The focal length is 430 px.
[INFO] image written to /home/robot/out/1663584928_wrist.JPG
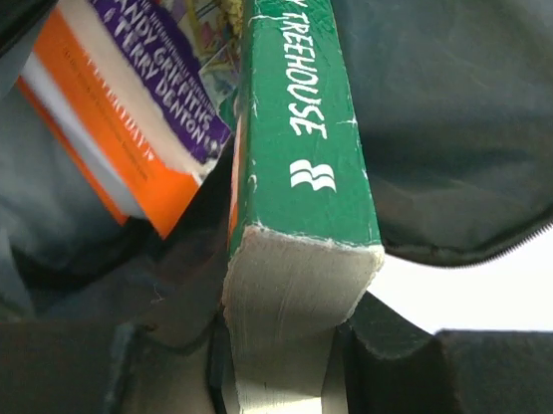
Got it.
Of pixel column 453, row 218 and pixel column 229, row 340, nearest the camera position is pixel column 229, row 340.
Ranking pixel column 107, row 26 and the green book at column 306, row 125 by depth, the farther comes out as pixel column 107, row 26.
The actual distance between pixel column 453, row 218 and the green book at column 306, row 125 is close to 19.6 centimetres.
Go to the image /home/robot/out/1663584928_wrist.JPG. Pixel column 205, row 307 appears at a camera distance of 8.8 centimetres.
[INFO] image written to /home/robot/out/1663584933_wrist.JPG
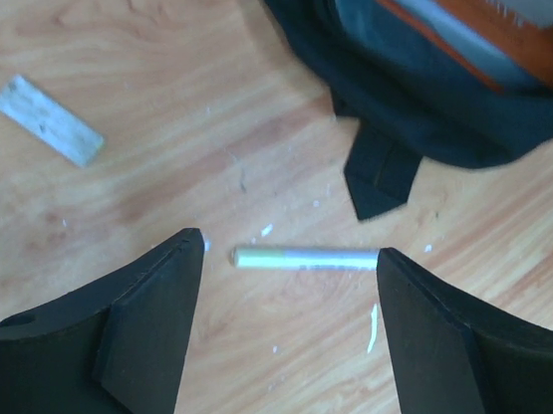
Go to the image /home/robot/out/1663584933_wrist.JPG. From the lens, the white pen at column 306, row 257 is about 28.8 centimetres away.
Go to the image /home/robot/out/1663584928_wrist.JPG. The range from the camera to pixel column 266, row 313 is 7.5 centimetres.
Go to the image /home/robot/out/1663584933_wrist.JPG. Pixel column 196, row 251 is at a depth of 14.6 centimetres.
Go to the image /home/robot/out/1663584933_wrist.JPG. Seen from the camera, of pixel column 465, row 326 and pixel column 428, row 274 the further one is pixel column 428, row 274.
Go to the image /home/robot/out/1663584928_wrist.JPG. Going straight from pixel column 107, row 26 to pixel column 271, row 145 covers 15.2 centimetres.
